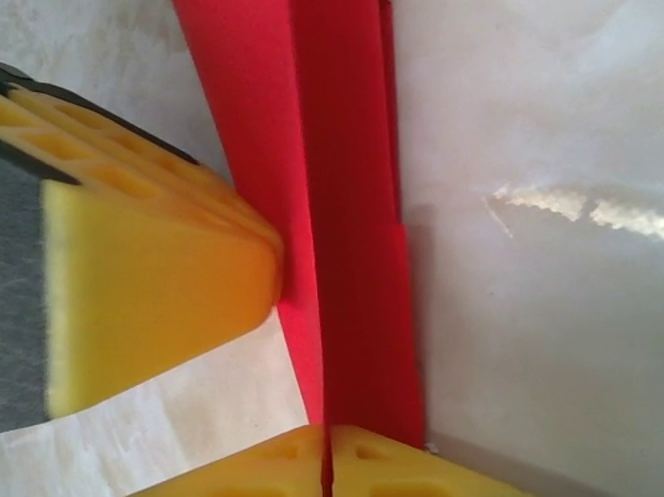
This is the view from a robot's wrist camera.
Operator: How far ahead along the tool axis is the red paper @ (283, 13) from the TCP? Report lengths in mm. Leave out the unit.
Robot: 35
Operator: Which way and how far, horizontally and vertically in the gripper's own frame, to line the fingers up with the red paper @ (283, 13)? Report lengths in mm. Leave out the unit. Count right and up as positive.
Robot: [-8, 70]
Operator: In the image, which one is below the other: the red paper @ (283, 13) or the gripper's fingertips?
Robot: the gripper's fingertips
